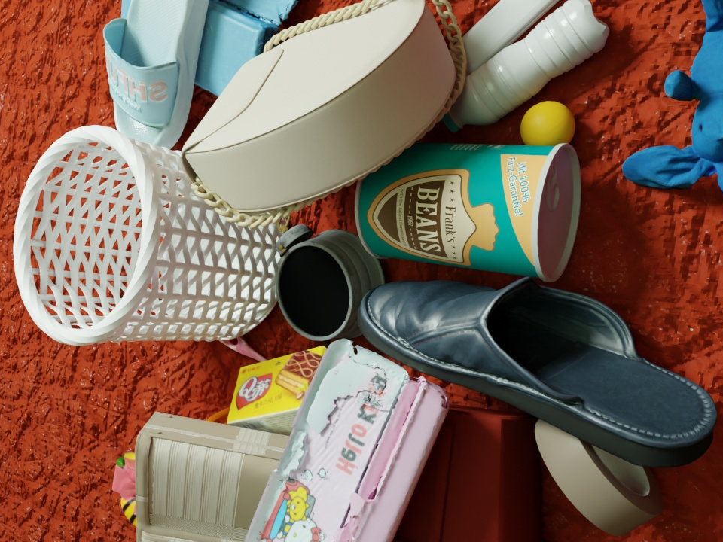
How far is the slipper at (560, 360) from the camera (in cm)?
49.4
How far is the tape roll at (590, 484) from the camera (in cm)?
48.7
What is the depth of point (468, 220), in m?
0.487
